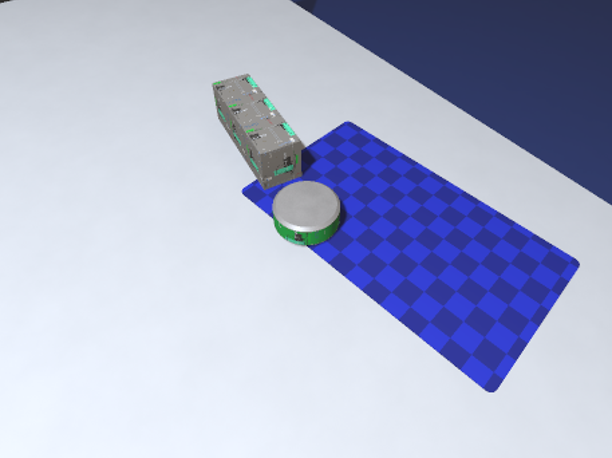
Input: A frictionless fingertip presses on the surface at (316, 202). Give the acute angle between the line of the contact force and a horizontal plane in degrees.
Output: 90
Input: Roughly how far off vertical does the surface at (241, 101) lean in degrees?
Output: 90
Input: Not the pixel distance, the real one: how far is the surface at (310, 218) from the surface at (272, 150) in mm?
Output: 105
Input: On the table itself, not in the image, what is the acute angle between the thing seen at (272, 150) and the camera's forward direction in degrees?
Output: 27
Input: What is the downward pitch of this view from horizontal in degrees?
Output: 52
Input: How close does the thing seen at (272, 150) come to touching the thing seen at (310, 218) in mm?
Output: 33
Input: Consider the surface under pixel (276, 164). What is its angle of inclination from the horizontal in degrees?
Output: 90
